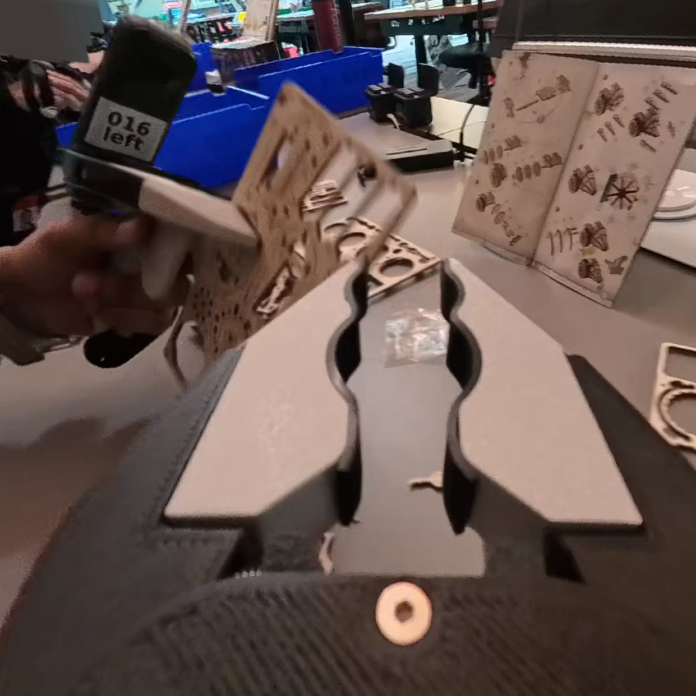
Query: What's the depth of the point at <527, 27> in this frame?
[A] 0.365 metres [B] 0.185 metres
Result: A
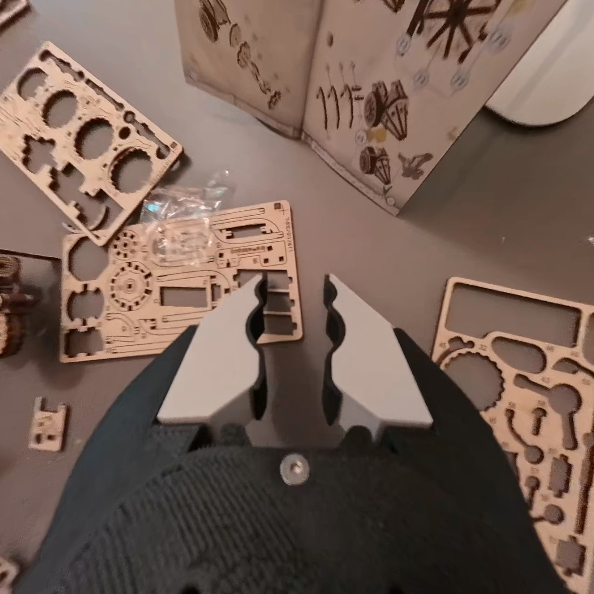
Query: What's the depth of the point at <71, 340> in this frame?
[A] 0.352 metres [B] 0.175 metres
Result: B
